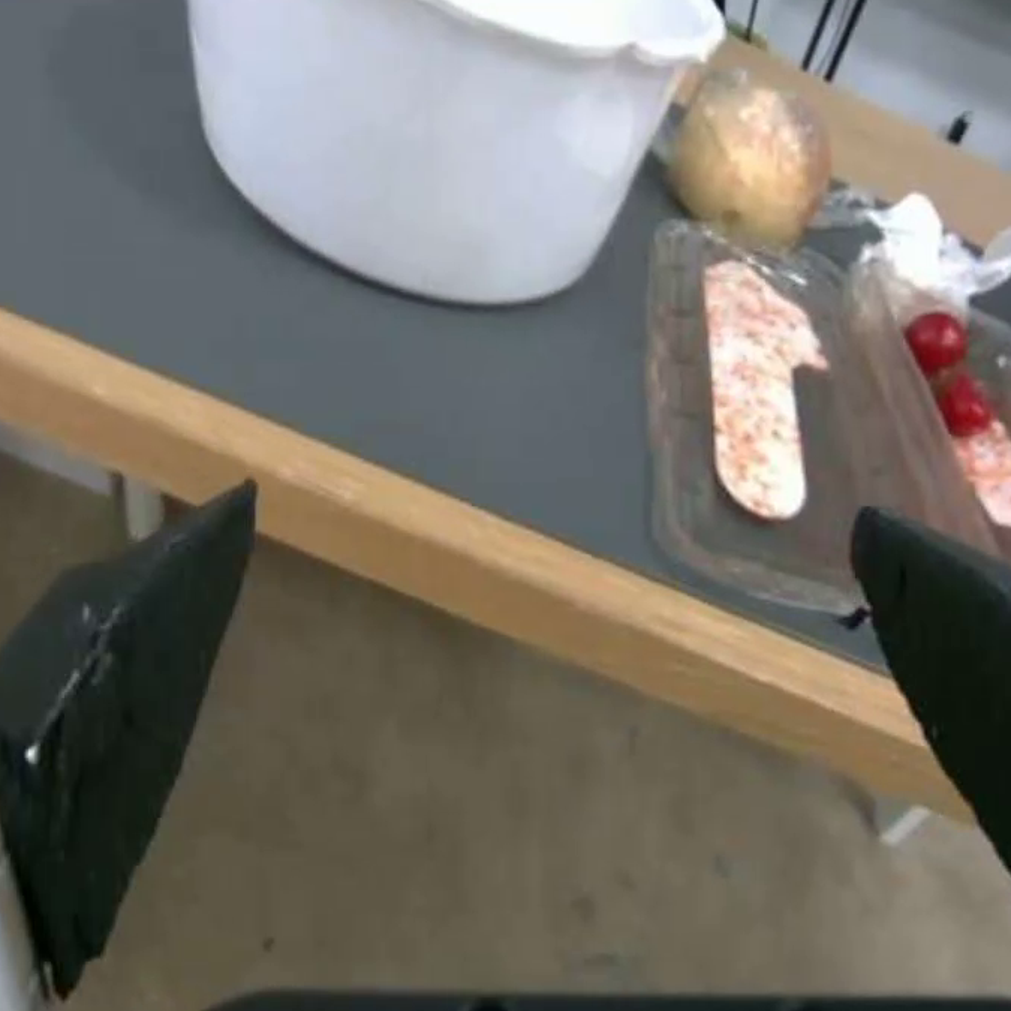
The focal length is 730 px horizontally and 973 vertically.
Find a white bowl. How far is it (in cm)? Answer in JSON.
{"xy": [436, 144], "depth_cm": 24.1}
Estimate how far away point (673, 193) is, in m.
0.429
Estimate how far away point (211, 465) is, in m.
0.217
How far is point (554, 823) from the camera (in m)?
1.079
